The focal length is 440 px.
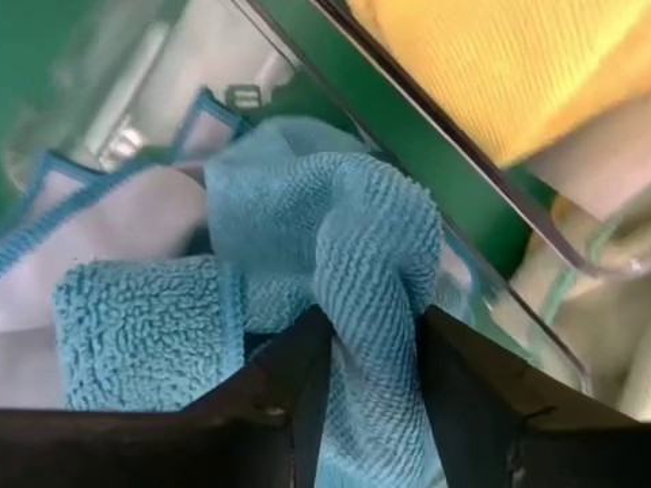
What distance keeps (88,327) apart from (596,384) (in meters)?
0.239

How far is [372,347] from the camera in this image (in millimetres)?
94

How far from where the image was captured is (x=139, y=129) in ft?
0.715

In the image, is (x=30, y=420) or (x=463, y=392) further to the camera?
(x=463, y=392)

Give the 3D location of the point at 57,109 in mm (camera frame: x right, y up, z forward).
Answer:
(-131, 66, 211)

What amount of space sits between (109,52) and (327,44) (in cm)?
10.2

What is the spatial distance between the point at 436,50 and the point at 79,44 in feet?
0.533

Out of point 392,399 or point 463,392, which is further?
point 392,399

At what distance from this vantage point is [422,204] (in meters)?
0.099

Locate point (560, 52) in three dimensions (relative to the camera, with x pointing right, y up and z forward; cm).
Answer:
(7.1, 5.8, 13.2)

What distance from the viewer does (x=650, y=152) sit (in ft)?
0.548

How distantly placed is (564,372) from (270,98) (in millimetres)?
208

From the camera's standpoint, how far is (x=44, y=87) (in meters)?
0.207

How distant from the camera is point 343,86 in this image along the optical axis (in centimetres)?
21.3

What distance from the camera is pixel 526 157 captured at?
8.18 inches

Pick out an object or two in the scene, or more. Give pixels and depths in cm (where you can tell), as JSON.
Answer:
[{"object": "clear basket", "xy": [126, 94]}, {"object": "blue towel", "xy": [343, 232], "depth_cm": 9.8}]

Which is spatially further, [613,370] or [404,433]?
[613,370]

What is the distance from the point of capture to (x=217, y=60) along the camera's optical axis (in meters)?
0.206
